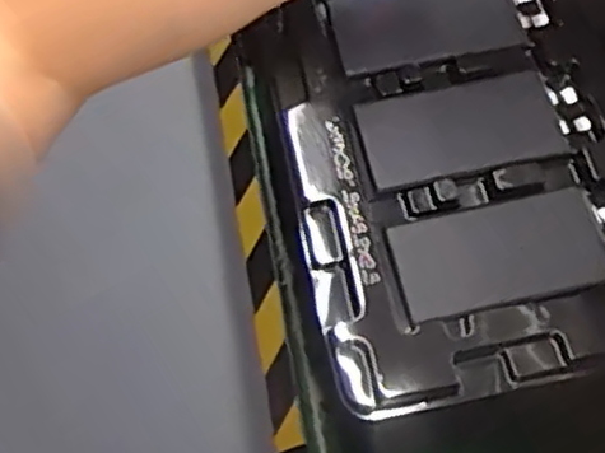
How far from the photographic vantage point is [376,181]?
14.13 inches

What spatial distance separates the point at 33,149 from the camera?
1.256ft

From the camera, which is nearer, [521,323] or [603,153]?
[521,323]

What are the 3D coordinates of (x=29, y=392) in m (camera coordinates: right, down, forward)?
(-0.271, 0.165, 0.856)

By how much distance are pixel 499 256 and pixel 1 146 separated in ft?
0.710

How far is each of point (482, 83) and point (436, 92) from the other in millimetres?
21

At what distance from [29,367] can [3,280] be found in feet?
0.313

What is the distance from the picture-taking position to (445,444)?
43.0 centimetres

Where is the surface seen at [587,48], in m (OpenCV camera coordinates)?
(0.128, -0.080, 0.384)

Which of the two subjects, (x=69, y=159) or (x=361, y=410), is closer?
(x=361, y=410)

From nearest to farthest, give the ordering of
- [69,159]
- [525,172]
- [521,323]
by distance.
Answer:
[521,323] < [525,172] < [69,159]

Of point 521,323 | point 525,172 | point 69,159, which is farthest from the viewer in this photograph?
point 69,159

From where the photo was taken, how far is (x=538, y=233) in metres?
0.344

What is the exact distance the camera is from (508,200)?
0.352 m

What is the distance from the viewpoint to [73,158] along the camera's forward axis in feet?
2.599

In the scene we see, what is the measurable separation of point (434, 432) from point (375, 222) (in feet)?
0.446

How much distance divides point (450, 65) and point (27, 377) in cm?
62.3

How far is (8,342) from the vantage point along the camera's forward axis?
0.840 metres

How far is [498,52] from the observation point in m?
0.384

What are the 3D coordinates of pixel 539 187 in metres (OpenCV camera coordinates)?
(0.098, -0.016, 0.353)

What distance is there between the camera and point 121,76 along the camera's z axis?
1.245 feet

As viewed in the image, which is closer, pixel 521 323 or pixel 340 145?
pixel 521 323

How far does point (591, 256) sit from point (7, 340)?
0.648 meters
